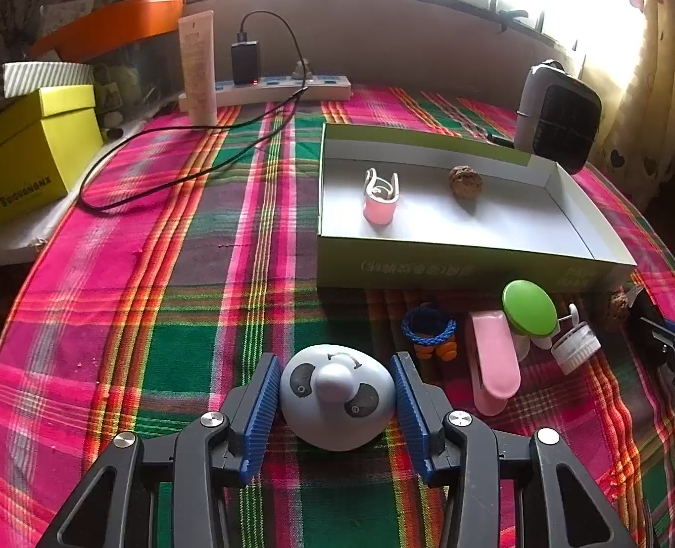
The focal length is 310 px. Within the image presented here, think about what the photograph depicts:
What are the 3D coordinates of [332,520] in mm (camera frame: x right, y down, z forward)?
(-2, 93, 88)

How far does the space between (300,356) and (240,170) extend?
0.187 meters

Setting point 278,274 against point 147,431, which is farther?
point 278,274

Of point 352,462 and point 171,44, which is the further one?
point 171,44

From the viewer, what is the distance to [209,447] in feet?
0.212

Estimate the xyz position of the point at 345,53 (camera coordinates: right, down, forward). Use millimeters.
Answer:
(16, -433, 483)

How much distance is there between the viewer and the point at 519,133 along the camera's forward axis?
29.4 centimetres

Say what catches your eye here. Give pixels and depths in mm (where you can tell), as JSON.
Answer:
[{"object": "walnut", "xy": [464, 181], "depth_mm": 214}, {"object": "white cap", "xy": [575, 345], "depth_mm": 119}, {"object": "pale blue panda-faced toy", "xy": [337, 397], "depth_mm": 98}, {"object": "power strip", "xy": [285, 87], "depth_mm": 365}, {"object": "orange tray", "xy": [112, 25]}, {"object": "pink clip", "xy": [380, 196], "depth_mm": 203}]

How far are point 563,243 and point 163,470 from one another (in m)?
0.291

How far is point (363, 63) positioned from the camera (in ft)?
1.639

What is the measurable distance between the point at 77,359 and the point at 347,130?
9.98 inches

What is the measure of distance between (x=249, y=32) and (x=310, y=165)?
440mm

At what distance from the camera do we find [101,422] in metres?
0.100

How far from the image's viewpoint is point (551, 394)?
0.404 ft

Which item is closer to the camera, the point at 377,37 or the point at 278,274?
the point at 278,274

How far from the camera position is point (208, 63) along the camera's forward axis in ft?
0.832

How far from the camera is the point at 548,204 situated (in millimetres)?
243

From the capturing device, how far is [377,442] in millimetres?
111
